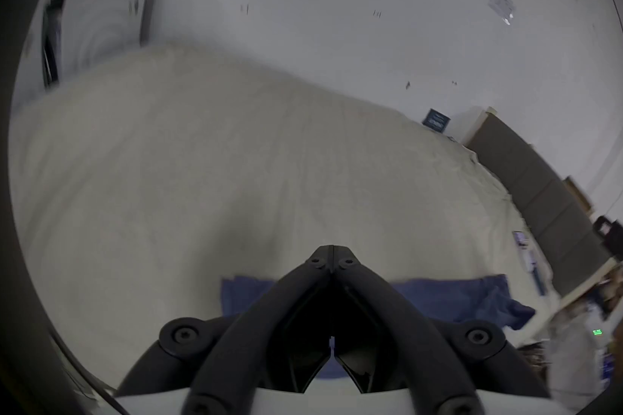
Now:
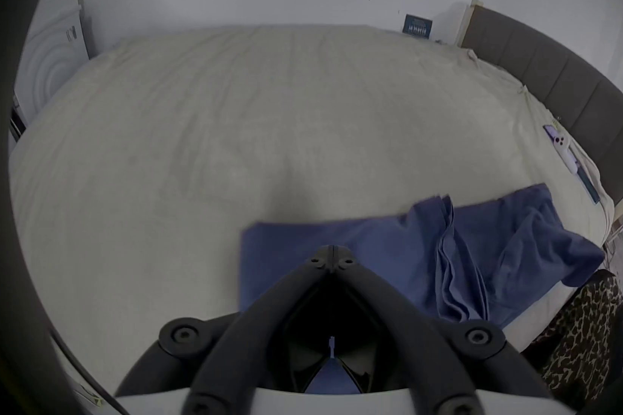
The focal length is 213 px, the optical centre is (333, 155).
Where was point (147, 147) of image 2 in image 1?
[249, 196]
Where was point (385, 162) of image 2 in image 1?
[412, 251]
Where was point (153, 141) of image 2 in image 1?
[254, 193]
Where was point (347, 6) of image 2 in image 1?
[386, 88]
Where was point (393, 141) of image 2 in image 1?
[416, 236]
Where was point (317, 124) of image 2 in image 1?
[374, 215]
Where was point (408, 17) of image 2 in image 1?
[431, 111]
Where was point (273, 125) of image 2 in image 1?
[348, 209]
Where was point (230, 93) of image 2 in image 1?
[311, 166]
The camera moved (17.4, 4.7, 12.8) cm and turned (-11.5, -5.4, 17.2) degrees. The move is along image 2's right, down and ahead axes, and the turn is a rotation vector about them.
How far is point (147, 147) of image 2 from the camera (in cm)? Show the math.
In image 1: (249, 196)
Lens distortion: too large to triangulate
Estimated depth ≈ 23.2 cm
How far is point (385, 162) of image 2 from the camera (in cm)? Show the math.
In image 1: (412, 251)
Lens distortion: too large to triangulate
Estimated depth ≈ 27.8 cm
